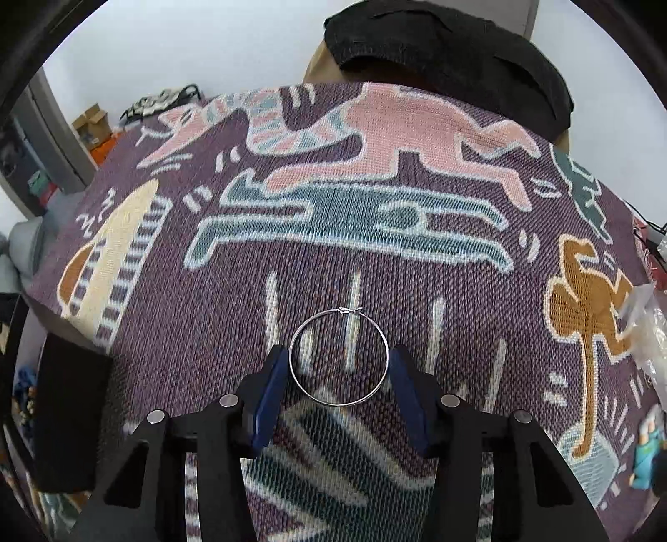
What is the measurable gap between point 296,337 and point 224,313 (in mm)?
45

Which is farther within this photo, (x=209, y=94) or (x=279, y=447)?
(x=209, y=94)

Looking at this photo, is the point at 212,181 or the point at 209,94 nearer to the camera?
the point at 212,181

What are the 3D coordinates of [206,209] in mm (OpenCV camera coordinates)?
(-100, -59, 172)

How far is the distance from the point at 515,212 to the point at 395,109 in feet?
0.474

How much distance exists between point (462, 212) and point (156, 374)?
232 mm

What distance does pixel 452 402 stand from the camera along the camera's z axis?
2.96 inches

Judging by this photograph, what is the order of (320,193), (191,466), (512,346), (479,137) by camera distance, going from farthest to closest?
(479,137) > (320,193) > (512,346) > (191,466)

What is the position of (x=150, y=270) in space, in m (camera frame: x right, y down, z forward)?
(-0.136, -0.012, 0.150)

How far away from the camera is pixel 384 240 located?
0.511 feet

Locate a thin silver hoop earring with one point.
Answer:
[339,357]

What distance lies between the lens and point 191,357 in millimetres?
124

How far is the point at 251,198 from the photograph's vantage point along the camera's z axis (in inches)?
6.89

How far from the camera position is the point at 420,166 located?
19.0 cm

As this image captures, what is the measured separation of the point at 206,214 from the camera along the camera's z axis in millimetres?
170

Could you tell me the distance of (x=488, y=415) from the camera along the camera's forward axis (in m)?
0.069

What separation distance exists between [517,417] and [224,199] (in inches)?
8.57

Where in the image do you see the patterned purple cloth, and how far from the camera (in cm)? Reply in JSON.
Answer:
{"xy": [375, 259], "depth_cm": 15.0}

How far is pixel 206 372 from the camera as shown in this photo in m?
0.121
